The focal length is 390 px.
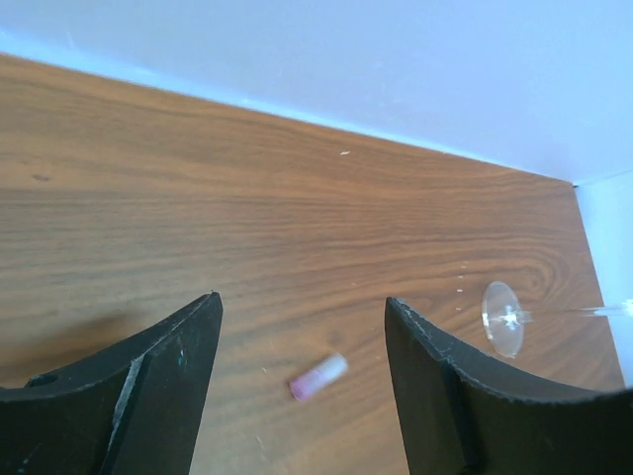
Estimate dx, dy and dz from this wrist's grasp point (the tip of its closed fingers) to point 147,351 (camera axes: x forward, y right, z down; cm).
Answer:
(-5.9, -3.3, 0.1)

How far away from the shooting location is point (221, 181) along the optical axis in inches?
9.13

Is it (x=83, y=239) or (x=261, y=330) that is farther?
(x=261, y=330)

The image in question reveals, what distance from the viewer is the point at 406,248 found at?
33.0 cm

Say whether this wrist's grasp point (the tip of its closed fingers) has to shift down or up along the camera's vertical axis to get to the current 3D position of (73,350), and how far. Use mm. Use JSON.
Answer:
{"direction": "down", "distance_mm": 24}

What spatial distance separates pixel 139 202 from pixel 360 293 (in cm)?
16.1

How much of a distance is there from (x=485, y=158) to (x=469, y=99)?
0.561 feet

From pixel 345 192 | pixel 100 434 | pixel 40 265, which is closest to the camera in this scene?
pixel 100 434

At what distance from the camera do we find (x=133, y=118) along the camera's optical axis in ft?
0.68

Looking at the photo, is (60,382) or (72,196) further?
(72,196)

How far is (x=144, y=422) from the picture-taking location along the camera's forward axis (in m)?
0.08

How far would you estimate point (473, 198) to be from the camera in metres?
0.42

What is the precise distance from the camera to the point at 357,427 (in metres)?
0.26

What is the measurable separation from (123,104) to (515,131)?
0.36m

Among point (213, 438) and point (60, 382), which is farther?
point (213, 438)

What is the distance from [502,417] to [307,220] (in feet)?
0.72

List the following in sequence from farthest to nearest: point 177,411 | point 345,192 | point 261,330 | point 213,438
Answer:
point 345,192, point 261,330, point 213,438, point 177,411

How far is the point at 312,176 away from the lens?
11.00 inches

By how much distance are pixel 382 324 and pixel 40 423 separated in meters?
0.26

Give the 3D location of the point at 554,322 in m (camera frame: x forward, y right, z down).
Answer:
(0.488, 0.296, 0.104)

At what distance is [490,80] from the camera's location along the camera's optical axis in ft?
0.94

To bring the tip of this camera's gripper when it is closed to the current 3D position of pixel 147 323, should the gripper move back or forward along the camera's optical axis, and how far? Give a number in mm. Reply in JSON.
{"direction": "forward", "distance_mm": 41}

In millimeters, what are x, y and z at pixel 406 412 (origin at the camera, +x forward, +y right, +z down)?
(112, 24, 50)

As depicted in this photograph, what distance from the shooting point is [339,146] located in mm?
305

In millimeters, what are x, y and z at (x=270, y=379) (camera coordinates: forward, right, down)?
(225, -31, 81)

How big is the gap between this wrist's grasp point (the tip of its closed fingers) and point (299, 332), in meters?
0.10

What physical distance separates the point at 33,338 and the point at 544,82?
0.37m
